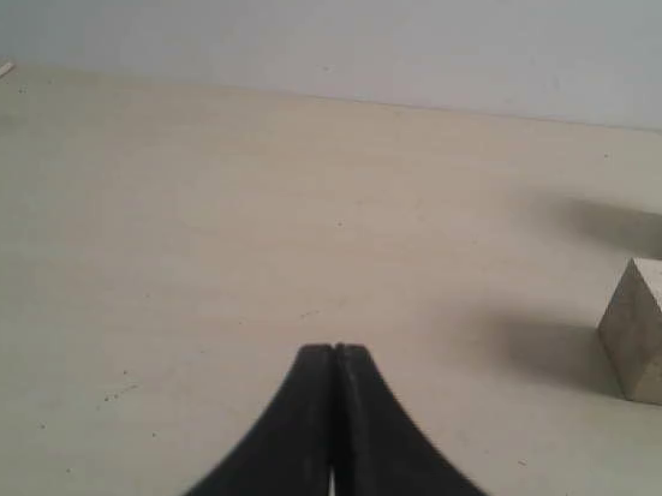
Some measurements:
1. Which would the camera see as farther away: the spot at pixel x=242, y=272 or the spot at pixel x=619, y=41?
That would be the spot at pixel x=619, y=41.
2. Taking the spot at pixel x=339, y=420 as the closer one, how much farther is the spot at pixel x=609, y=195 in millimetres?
Depth difference is 433 millimeters.
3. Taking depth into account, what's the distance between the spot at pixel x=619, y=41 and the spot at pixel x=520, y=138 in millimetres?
About 140 millimeters apart.
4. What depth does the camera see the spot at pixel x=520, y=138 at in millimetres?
The camera is 607 millimeters from the spot at pixel x=520, y=138.
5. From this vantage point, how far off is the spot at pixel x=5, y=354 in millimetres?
It's roughly 341 millimeters from the lens.
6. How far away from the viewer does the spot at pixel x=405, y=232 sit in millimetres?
About 460 millimeters from the camera.
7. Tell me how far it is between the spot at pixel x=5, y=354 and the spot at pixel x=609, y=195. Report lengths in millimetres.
483 millimeters or so.
